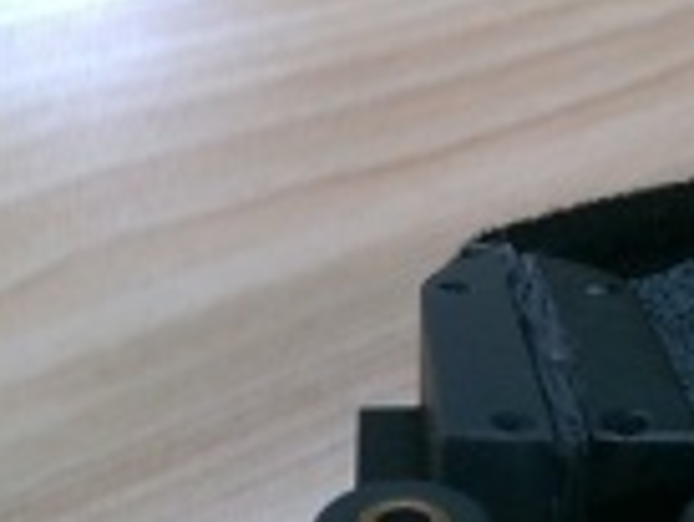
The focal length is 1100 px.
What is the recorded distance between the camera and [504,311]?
101mm

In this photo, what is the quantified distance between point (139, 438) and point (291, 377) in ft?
0.080

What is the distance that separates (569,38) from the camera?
0.720ft

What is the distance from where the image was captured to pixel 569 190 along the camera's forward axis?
19.6 cm

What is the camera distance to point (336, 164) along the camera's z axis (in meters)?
0.195

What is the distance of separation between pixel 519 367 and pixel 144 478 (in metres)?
0.082

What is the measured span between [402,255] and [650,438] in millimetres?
107

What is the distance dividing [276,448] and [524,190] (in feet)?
0.220

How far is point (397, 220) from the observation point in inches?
7.42

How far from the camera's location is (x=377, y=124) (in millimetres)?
201

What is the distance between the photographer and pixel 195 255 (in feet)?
0.592

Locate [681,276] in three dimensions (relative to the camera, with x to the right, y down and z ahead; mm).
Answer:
(49, 2, 159)

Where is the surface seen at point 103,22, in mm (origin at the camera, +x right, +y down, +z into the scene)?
(-44, -44, 209)

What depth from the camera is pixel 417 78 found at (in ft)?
0.684

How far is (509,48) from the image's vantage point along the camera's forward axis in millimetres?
216

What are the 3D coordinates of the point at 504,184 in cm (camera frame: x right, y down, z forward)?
(2.8, -1.3, 19.5)
